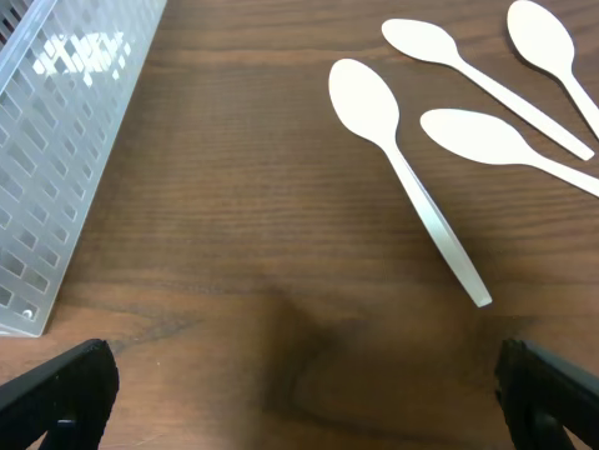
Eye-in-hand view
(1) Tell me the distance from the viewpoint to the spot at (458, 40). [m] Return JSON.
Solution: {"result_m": 0.285}
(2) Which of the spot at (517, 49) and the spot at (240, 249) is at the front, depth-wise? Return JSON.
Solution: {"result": "spot at (240, 249)"}
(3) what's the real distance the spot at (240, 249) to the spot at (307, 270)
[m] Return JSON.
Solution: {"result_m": 0.038}
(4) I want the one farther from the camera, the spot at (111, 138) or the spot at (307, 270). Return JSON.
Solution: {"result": "spot at (111, 138)"}
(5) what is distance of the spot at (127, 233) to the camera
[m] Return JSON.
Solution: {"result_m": 0.223}
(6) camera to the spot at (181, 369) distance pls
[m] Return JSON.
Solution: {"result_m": 0.184}
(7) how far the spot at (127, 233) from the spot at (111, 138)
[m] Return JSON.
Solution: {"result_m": 0.072}
